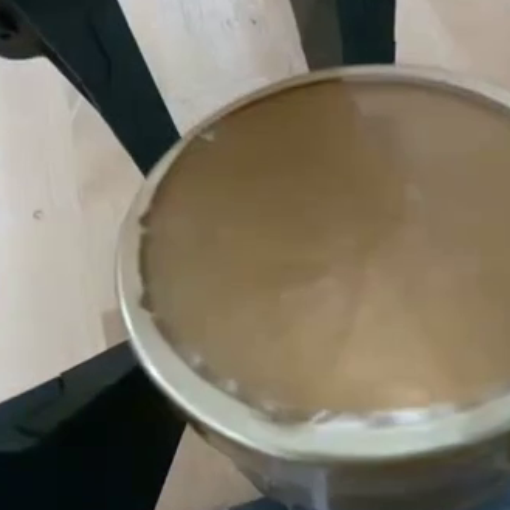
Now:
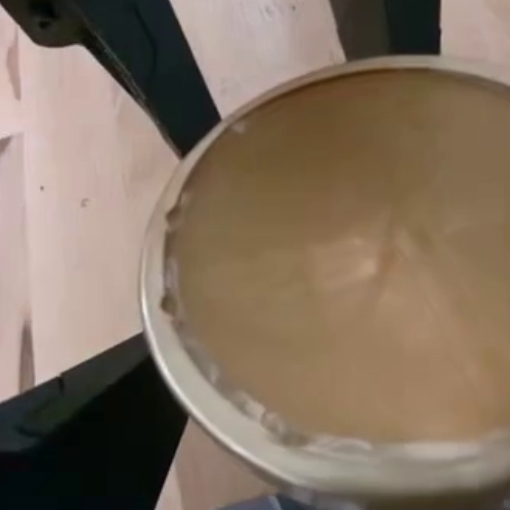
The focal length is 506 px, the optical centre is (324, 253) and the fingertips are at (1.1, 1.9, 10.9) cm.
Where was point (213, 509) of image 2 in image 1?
out of view
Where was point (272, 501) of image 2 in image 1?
out of view
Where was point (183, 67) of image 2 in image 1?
[139, 80]
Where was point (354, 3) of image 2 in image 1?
[312, 14]
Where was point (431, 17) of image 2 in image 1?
[386, 31]
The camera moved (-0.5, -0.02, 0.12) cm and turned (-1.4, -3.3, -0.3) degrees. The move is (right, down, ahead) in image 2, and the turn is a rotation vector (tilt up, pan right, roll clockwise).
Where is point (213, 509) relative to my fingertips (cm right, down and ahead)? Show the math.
Same point in image 1: out of view, so can't triangulate
Depth by eye ≈ 14.9 cm
Right of the camera = (x - centre x) · depth / focal length = (213 - 324) · 14.9 / 506 = -3.3 cm
Down from the camera = (y - centre y) · depth / focal length = (509 - 253) · 14.9 / 506 = 7.5 cm
Offset = (right, down, depth) - fingertips = (-3.3, 7.5, 14.9) - (1.1, 1.9, 10.9) = (-4.4, 5.6, 4.0) cm
Is that point where the fingertips would close? no
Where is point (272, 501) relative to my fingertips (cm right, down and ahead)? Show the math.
Same point in image 1: out of view, so can't triangulate
Depth by eye ≈ 14.2 cm
Right of the camera = (x - centre x) · depth / focal length = (272 - 324) · 14.2 / 506 = -1.5 cm
Down from the camera = (y - centre y) · depth / focal length = (501 - 253) · 14.2 / 506 = 7.0 cm
Offset = (right, down, depth) - fingertips = (-1.5, 7.0, 14.2) - (1.1, 1.9, 10.9) = (-2.6, 5.1, 3.3) cm
Is that point where the fingertips would close? no
